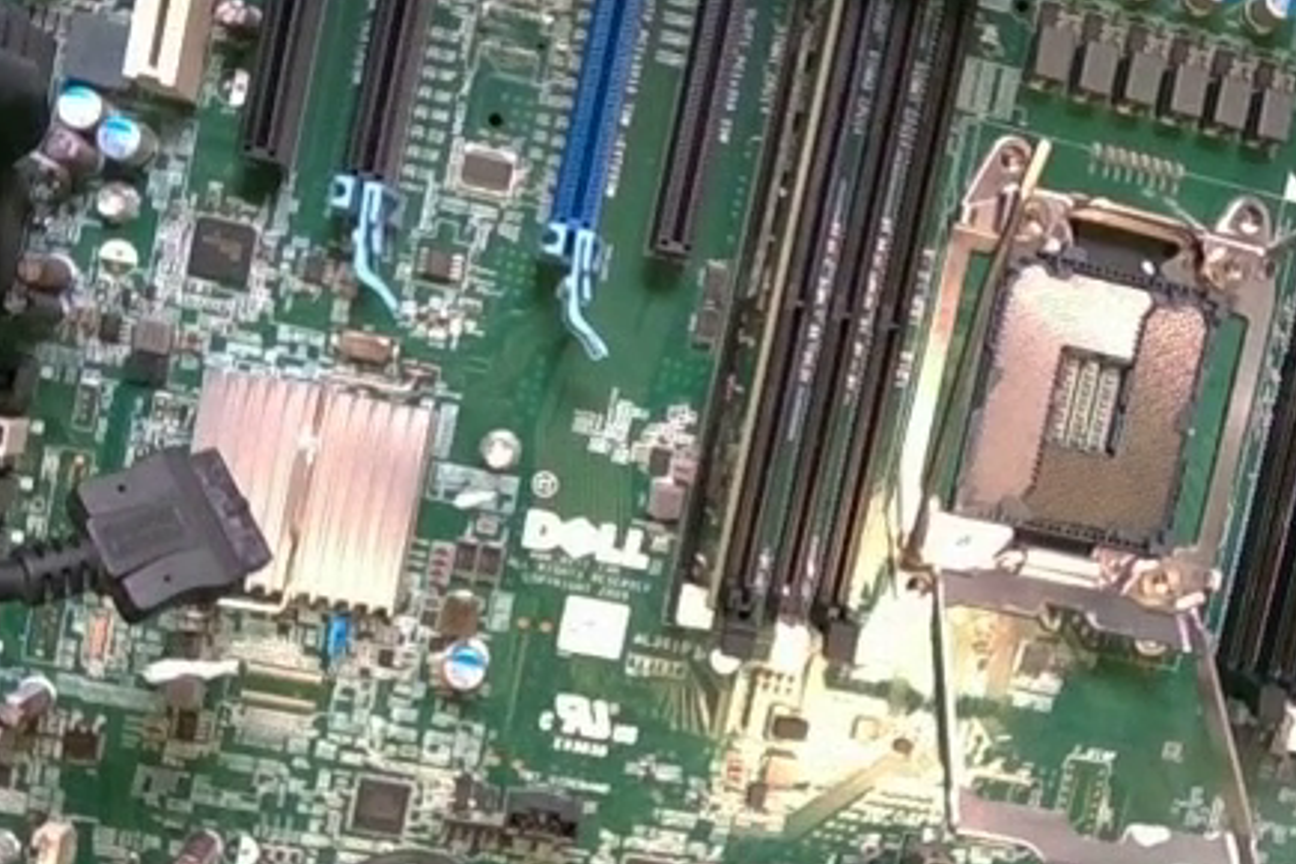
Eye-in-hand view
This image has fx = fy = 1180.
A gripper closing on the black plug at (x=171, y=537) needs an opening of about 1.0 inches.
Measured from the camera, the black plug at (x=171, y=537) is 6.9 inches away.
